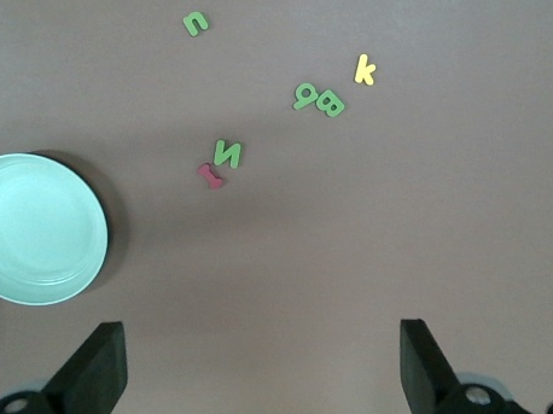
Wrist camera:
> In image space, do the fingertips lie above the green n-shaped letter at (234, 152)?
no
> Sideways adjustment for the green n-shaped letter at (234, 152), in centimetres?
left 5.9 cm
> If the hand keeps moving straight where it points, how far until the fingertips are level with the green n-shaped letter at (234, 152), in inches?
16.5 in
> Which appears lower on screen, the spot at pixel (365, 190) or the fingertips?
the fingertips
